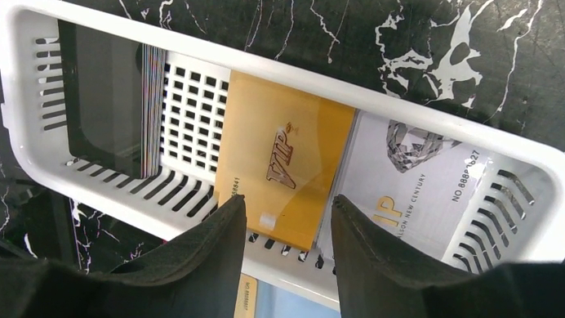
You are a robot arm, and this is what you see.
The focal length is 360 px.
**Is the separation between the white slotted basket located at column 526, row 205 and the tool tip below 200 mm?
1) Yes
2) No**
1

